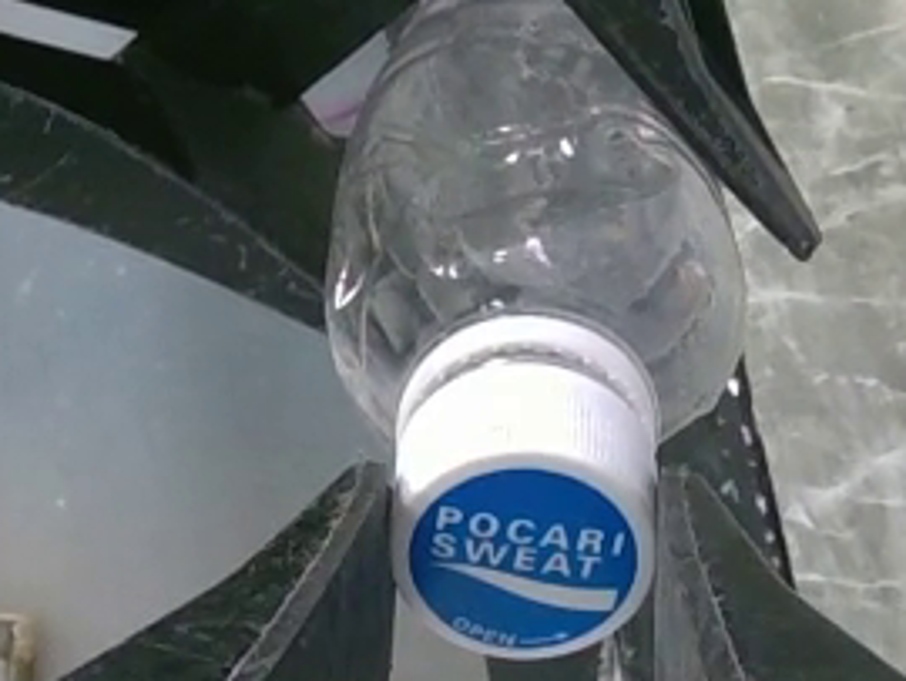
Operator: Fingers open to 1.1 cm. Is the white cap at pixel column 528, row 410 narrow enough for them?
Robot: No
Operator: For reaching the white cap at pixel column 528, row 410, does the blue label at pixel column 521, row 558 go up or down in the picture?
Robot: Up
